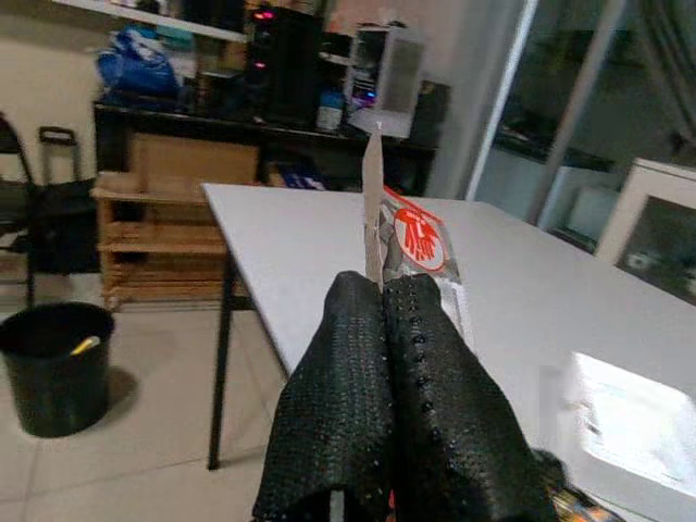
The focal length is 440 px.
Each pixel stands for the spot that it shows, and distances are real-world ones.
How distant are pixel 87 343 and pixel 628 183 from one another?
143.8cm

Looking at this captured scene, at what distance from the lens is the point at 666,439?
0.365m

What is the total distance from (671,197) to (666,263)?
17.6cm

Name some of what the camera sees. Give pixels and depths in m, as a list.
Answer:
- flat red-printed wrapper [419,246]: 0.151 m

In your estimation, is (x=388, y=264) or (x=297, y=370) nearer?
(x=297, y=370)

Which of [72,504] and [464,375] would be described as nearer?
[464,375]

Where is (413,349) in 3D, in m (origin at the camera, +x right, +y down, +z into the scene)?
(0.011, 0.015, 0.070)

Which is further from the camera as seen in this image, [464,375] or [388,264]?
[388,264]

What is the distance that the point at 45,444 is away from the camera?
41.73 inches

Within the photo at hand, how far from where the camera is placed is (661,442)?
1.191ft

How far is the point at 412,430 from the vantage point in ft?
0.202

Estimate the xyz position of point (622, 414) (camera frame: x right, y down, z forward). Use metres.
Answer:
(0.240, 0.138, 0.379)

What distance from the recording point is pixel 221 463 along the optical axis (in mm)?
1097

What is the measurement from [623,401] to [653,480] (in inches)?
4.65

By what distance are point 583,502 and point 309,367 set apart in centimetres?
28.7

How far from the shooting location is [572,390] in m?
0.403

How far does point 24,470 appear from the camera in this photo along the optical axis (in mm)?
991

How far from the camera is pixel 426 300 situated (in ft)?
0.270
